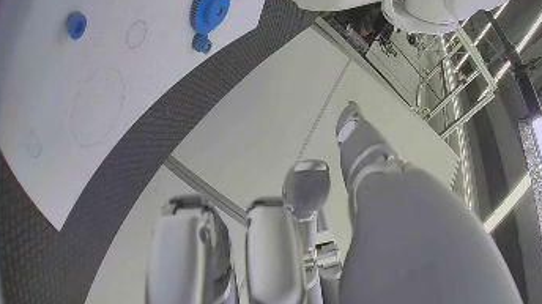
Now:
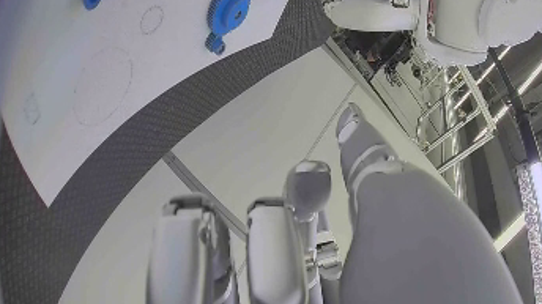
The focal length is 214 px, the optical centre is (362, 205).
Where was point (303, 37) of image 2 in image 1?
[289, 19]
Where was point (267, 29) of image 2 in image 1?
[251, 18]
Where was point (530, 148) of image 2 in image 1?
[531, 105]
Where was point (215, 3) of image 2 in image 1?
[196, 5]
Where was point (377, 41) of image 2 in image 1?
[368, 13]
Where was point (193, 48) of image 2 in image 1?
[180, 51]
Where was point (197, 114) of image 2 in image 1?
[193, 114]
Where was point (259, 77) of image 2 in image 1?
[250, 68]
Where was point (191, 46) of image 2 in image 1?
[178, 50]
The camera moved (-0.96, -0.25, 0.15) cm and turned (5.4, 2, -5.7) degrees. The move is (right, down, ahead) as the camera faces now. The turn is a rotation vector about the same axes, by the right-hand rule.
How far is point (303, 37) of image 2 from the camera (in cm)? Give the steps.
Match in image 1: (289, 19)
Lens distortion: too large to triangulate
Depth by eye ≈ 50.8 cm
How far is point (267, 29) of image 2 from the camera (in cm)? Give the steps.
Match in image 1: (251, 18)
Lens distortion: too large to triangulate
Depth by eye ≈ 31.9 cm
